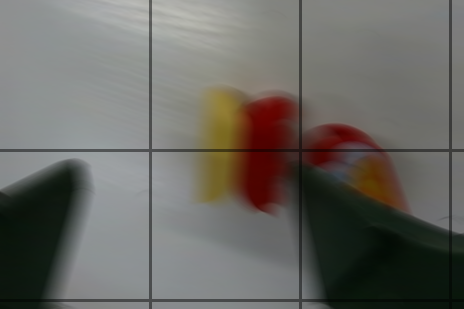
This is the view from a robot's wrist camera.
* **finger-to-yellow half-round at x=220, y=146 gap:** 0.05 meters
